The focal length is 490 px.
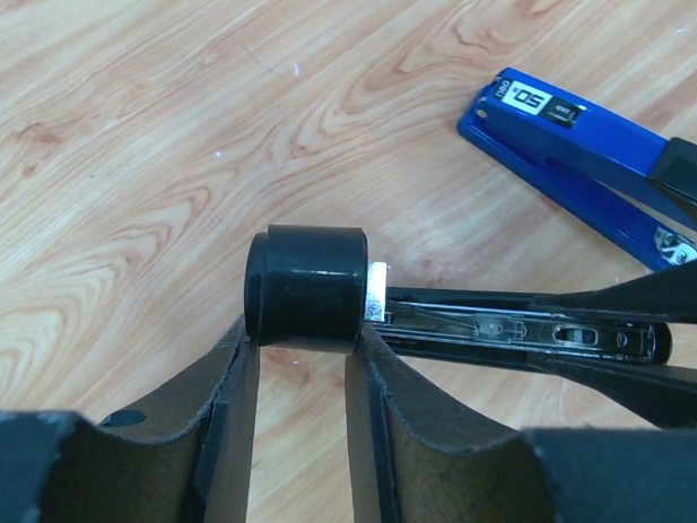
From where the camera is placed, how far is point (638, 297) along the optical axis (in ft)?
0.542

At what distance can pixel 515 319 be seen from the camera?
0.198m

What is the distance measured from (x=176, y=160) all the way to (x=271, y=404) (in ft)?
0.461

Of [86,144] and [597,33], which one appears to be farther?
[597,33]

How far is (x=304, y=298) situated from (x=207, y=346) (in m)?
0.151

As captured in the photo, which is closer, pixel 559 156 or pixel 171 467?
pixel 171 467

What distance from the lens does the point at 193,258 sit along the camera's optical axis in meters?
0.255

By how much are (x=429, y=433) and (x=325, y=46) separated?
0.254 meters

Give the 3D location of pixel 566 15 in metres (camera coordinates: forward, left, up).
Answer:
(0.292, -0.125, 0.142)

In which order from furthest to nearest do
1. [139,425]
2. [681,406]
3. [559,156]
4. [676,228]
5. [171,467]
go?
[676,228]
[559,156]
[681,406]
[139,425]
[171,467]

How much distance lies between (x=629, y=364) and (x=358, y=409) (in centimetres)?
12.7

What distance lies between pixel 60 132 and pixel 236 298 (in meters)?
0.133

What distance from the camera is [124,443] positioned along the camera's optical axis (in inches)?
1.54

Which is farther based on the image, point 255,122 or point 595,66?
point 595,66

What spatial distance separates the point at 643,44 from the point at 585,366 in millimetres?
216

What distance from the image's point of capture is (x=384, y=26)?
0.917 feet

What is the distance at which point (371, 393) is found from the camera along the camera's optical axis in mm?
90

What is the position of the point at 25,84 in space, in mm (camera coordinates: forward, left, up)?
(254, 178, 98)

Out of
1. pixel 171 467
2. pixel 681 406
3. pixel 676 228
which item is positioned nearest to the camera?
pixel 171 467

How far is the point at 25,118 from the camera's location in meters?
0.252

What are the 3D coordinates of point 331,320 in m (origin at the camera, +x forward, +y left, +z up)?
(0.121, 0.004, -0.015)

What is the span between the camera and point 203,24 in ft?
0.880

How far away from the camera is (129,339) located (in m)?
0.247
